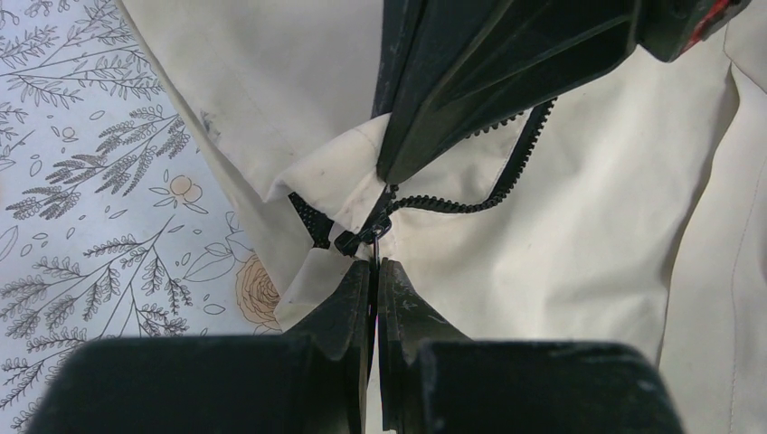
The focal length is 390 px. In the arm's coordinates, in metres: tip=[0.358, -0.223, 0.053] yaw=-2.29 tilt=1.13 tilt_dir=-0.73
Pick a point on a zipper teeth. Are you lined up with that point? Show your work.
Zipper teeth: at (424, 202)
Where the gripper would land if lowered vertically: (379, 279)
Error right in the image ≈ 0.020 m
Error up in the image ≈ 0.032 m
Image right, in the arm's axes = (cos(yaw), sin(yaw)) = (cos(-2.29), sin(-2.29)) = (-0.659, -0.752)
Image up, in the arm's axes = (-sin(yaw), cos(yaw)) = (0.752, -0.659)
Move = error right × image right + error up × image up = 0.020 × (-0.659, -0.752) + 0.032 × (0.752, -0.659) = (0.011, -0.036) m
Target = tip + move = (0.358, -0.223) + (0.011, -0.036) = (0.369, -0.259) m
Distance to move = √(0.011² + (-0.036)²) = 0.038 m
Lined up (within 0.02 m)? 0.038 ≥ 0.02, so no
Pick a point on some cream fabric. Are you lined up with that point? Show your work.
Cream fabric: at (547, 267)
Where the gripper would land if lowered vertically: (379, 279)
Error right in the image ≈ 0.078 m
Error up in the image ≈ 0.005 m
Image right, in the arm's axes = (cos(yaw), sin(yaw)) = (cos(-2.29), sin(-2.29)) = (-0.659, -0.752)
Image up, in the arm's axes = (-sin(yaw), cos(yaw)) = (0.752, -0.659)
Move = error right × image right + error up × image up = 0.078 × (-0.659, -0.752) + 0.005 × (0.752, -0.659) = (-0.048, -0.062) m
Target = tip + move = (0.358, -0.223) + (-0.048, -0.062) = (0.310, -0.285) m
Distance to move = √((-0.048)² + (-0.062)²) = 0.078 m
Lined up (within 0.02 m)? 0.078 ≥ 0.02, so no
